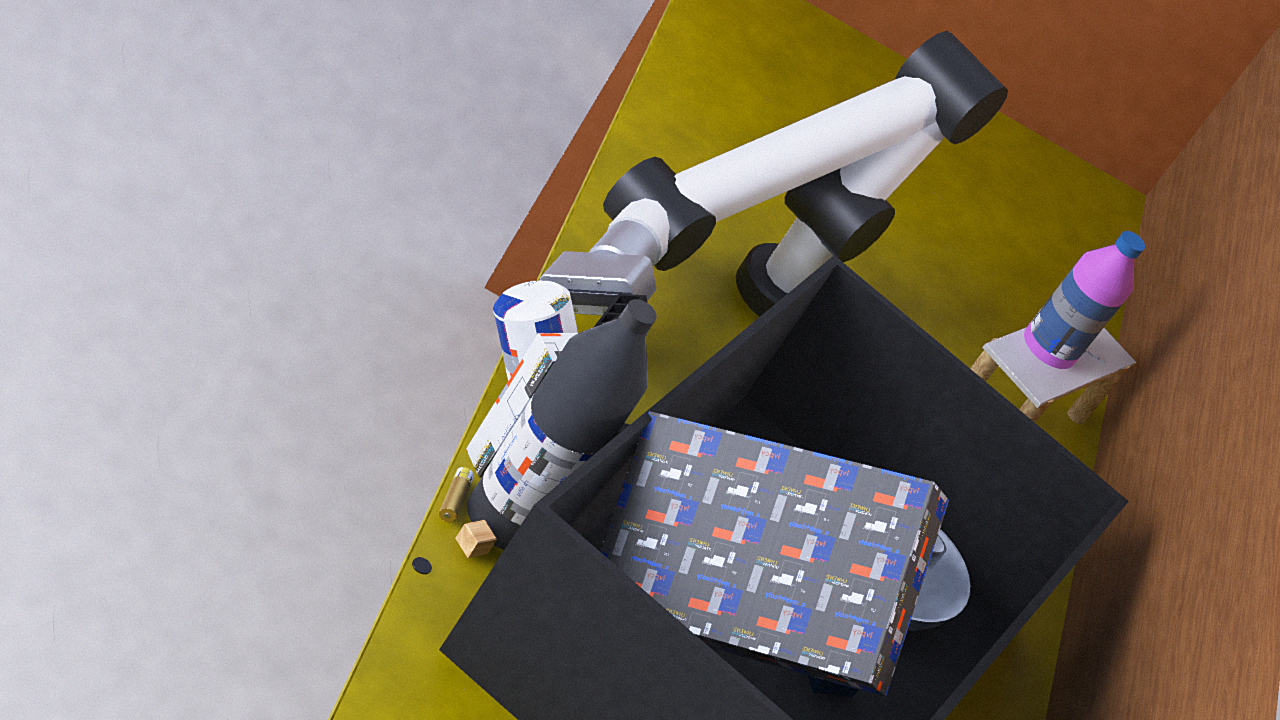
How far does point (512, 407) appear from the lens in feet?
9.444

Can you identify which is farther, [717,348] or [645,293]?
[717,348]

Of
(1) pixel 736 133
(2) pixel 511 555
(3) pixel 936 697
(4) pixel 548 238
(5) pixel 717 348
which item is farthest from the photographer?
(4) pixel 548 238

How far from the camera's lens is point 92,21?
13.898 ft

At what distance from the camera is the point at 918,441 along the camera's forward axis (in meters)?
3.103

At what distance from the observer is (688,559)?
2.703 m

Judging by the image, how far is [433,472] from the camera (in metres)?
3.919

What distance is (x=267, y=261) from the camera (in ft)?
13.304

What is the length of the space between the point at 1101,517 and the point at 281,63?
1788 millimetres

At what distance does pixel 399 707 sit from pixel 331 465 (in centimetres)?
119.2

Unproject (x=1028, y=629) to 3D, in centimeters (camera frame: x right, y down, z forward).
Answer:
(42.0, 29.2, 315.3)

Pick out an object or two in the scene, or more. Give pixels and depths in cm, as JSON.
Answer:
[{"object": "bottle", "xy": [566, 419], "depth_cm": 276.0}, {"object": "coin", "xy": [422, 565], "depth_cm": 281.1}]

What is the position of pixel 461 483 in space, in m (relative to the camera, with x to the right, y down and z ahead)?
(-0.177, 0.122, 2.887)

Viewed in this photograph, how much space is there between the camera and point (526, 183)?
443.4 centimetres

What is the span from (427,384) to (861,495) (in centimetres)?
145.3

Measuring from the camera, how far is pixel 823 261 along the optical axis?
3276 millimetres

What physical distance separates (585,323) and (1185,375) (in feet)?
2.211

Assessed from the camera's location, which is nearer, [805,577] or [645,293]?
[805,577]
